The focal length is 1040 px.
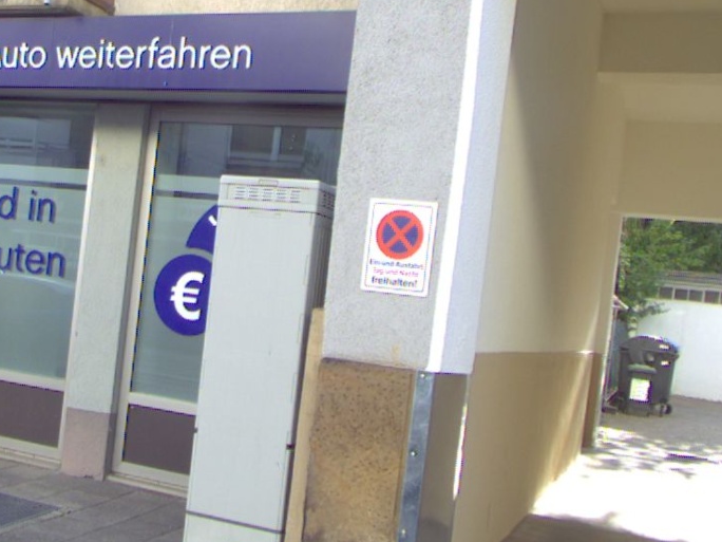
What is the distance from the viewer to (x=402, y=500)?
4.68 m

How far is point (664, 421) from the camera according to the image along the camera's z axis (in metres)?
21.0

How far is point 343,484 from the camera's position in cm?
474

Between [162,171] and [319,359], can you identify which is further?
[162,171]

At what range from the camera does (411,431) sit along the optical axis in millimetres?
4688

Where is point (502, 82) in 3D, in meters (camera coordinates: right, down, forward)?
(0.61, -0.81, 4.98)

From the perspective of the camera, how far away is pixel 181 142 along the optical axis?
720 cm

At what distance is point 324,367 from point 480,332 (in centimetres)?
75

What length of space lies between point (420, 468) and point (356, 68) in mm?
1788

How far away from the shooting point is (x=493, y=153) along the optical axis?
4.96m

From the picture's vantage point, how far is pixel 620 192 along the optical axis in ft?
47.4

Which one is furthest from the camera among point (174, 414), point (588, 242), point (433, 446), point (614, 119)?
point (614, 119)

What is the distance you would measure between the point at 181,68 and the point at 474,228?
7.37 feet

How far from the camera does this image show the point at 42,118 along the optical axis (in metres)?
8.15

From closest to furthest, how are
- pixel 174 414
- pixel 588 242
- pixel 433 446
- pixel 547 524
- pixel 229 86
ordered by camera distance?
1. pixel 433 446
2. pixel 229 86
3. pixel 174 414
4. pixel 547 524
5. pixel 588 242

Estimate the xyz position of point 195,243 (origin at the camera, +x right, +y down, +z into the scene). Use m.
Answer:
(-1.06, -0.17, 6.67)

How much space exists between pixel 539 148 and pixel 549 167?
58 cm

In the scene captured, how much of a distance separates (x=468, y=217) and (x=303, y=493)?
1403 mm

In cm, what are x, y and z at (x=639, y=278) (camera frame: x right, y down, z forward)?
(668, 22, 2820)

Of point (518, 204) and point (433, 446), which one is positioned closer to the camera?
point (433, 446)

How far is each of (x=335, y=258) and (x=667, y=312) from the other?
83.1ft

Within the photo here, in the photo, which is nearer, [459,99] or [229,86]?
[459,99]

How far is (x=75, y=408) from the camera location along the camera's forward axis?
22.0ft
